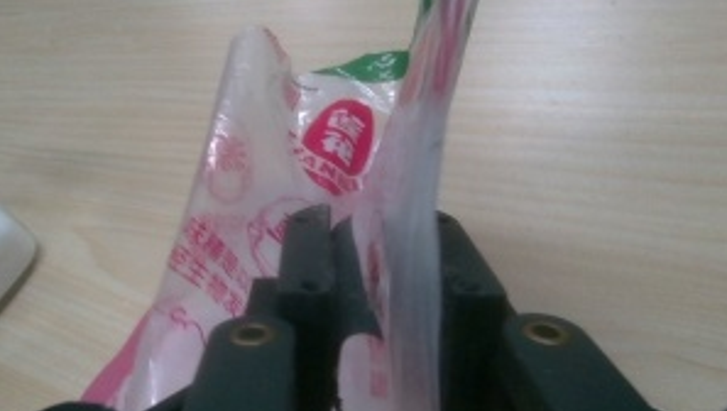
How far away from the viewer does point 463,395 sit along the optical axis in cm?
7.8

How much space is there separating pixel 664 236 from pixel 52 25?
0.493 metres

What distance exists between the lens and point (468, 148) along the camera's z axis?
0.752 ft

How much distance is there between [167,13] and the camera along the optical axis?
0.407m

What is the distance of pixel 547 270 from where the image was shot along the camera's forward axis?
183mm

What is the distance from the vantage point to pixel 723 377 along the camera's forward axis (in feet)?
0.492

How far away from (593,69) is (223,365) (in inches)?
9.16

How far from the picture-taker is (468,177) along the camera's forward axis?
218 millimetres

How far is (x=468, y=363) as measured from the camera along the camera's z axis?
77 mm

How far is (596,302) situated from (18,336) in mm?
223

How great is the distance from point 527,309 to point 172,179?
0.177 meters

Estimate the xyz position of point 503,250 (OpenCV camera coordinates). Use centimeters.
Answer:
(4.8, 1.6, 19.2)

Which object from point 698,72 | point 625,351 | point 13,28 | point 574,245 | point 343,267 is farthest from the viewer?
point 13,28

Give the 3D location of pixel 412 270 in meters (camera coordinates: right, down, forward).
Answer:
(0.007, 0.010, 0.081)

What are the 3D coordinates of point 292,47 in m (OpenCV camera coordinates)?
(-0.044, -0.096, 0.322)

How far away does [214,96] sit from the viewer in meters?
0.306

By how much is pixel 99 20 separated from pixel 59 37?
36 millimetres

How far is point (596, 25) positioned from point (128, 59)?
297 millimetres

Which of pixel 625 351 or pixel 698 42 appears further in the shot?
pixel 698 42

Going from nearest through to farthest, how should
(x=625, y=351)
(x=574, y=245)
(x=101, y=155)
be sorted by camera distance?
1. (x=625, y=351)
2. (x=574, y=245)
3. (x=101, y=155)

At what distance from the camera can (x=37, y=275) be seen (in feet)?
0.769

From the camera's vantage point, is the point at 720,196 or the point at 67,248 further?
the point at 67,248

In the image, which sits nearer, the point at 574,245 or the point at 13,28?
the point at 574,245
